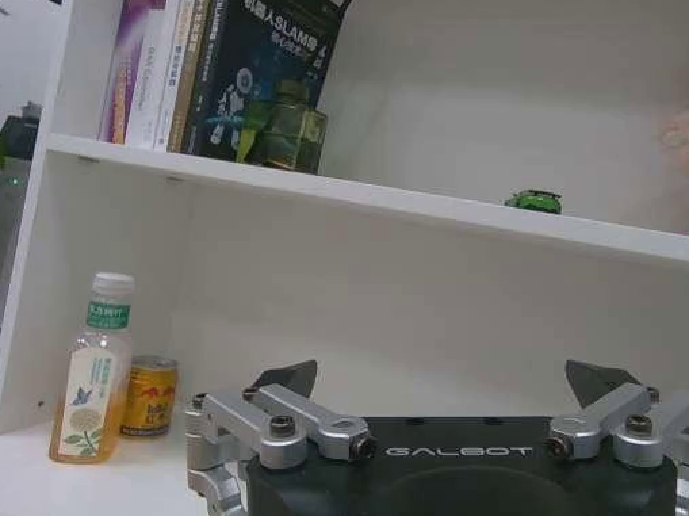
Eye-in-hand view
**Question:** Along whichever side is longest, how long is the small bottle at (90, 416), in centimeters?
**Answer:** 20.3 cm

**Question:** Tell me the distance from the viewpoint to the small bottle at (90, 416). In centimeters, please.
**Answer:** 56.5 cm

